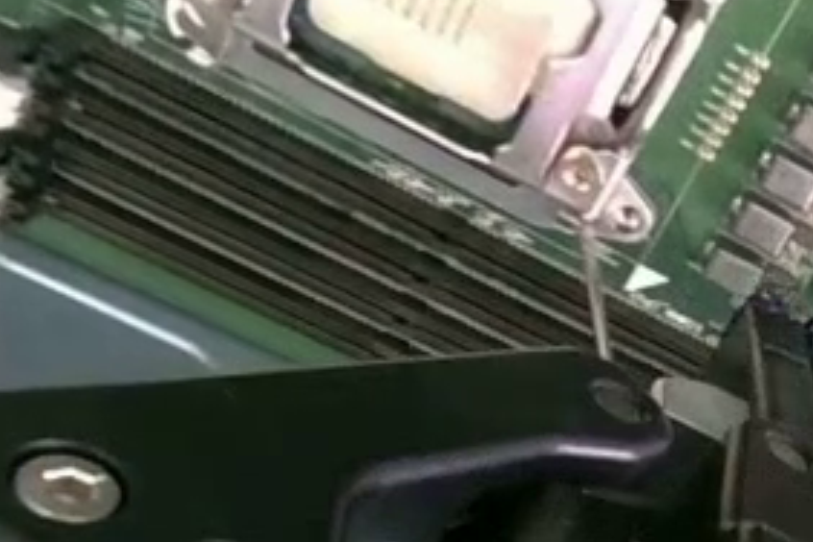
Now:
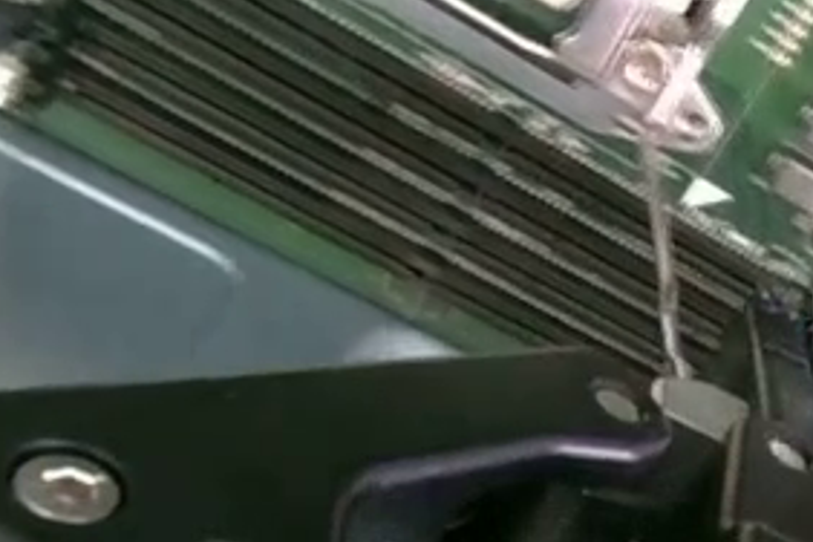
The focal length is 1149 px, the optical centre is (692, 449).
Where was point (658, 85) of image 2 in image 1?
[592, 186]
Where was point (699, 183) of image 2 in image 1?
[638, 268]
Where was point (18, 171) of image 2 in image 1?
[7, 276]
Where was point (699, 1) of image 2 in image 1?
[622, 107]
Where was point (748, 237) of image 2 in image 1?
[686, 316]
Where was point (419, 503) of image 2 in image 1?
on the gripper
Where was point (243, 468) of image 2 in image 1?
on the gripper
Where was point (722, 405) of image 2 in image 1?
on the gripper
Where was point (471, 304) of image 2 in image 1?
hidden
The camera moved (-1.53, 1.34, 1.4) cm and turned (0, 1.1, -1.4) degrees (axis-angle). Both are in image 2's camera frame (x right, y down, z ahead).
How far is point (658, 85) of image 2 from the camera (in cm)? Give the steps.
In image 1: (592, 186)
Lens distortion: small
With the camera's turn undone = (592, 186) rotated by (0, -1.1, 1.4) degrees = (576, 183)
Parallax in y = 183 − 85 = 98 px
Pixels from centre = 183 − 449 = -266 px
Depth = (focal length × move down − pixels from centre × move ahead) / parallax = (1149 × 1.34 − (-266) × 1.4) / 98 = (1539.66 − (-372.4)) / 98 = 1912.06 / 98 = 19.5 cm
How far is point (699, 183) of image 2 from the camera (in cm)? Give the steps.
In image 1: (638, 268)
Lens distortion: small
With the camera's turn undone = (638, 268) rotated by (0, -1.1, 1.4) degrees = (620, 266)
Parallax in y = 266 − 183 = 83 px
Pixels from centre = 266 − 449 = -183 px
Depth = (focal length × move down − pixels from centre × move ahead) / parallax = (1149 × 1.34 − (-183) × 1.4) / 83 = (1539.66 − (-256.2)) / 83 = 1795.86 / 83 = 21.6 cm
